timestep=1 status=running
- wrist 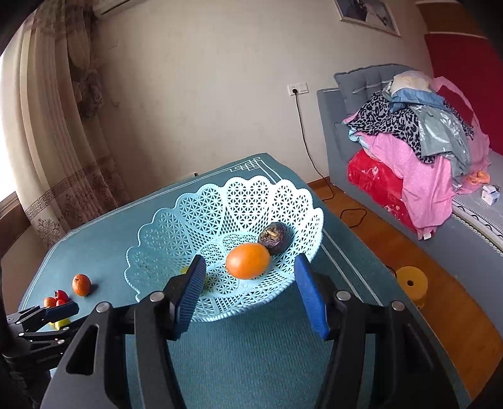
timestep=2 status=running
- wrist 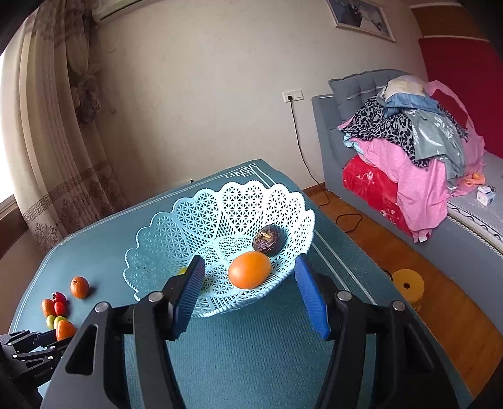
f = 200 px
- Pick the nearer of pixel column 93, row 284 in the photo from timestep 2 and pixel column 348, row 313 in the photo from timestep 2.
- Pixel column 348, row 313 in the photo from timestep 2.
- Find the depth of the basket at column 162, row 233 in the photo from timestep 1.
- Approximately 25cm.
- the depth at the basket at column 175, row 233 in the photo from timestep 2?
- Approximately 27cm.
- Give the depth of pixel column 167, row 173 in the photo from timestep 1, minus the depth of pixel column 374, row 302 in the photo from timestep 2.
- 127cm.
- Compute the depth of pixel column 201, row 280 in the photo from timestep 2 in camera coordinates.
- Approximately 11cm.
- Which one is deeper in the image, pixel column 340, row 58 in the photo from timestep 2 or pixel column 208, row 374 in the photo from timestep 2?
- Pixel column 340, row 58 in the photo from timestep 2.
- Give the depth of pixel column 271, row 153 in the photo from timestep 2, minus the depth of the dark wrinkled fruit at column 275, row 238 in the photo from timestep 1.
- 135cm.
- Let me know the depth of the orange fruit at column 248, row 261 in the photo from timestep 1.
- Approximately 17cm.
